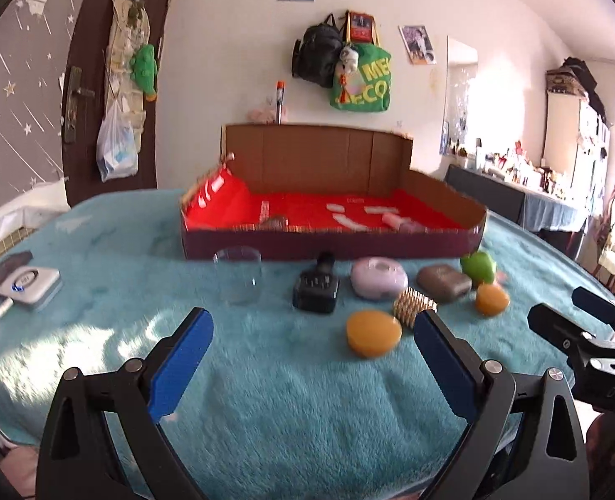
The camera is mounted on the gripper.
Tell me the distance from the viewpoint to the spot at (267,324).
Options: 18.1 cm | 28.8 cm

18.1 cm

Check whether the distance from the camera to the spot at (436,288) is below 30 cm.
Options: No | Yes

Yes

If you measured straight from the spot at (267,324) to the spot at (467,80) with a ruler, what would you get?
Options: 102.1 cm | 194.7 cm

194.7 cm

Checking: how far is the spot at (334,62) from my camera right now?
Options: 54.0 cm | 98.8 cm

98.8 cm

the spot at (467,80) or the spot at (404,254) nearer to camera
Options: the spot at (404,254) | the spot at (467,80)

the spot at (404,254)

